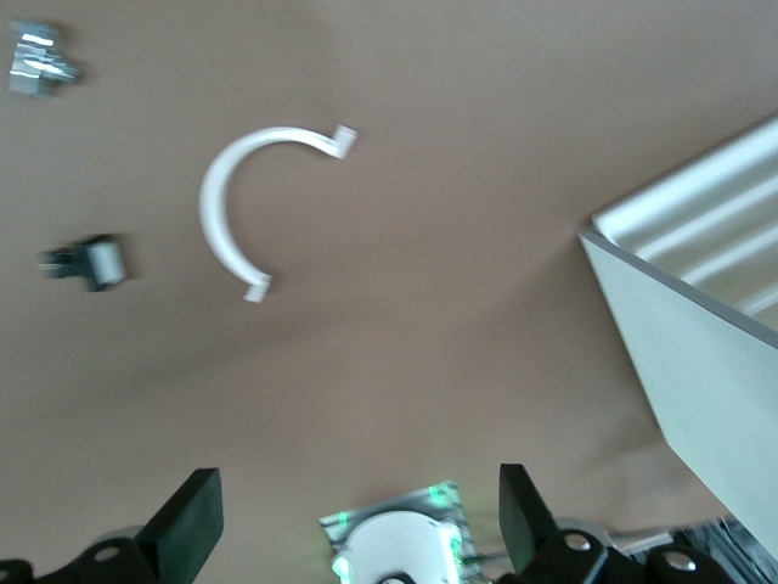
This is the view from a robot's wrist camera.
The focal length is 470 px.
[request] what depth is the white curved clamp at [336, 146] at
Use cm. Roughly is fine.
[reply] 45
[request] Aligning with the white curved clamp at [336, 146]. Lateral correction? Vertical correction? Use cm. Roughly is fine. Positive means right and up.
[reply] (-4, 18)
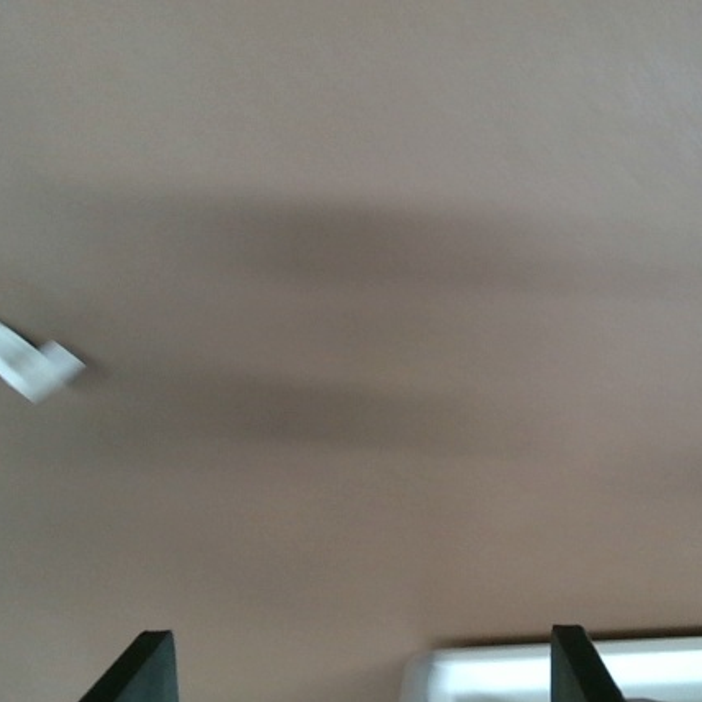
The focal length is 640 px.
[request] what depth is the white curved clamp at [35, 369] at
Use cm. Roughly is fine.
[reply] 35
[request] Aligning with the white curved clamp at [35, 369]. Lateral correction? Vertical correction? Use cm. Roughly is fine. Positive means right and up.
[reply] (-20, 6)
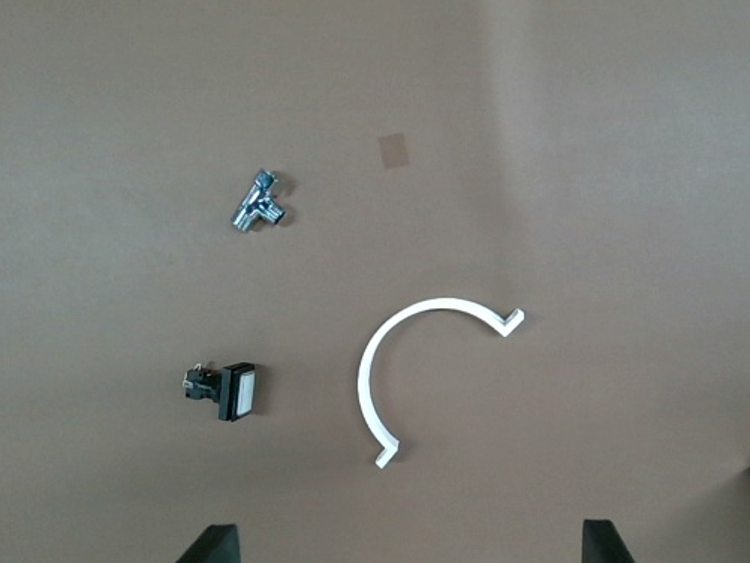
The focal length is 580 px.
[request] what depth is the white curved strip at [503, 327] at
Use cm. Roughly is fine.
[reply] 54
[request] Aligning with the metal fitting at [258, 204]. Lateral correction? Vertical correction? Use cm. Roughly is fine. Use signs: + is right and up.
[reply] (-17, 13)
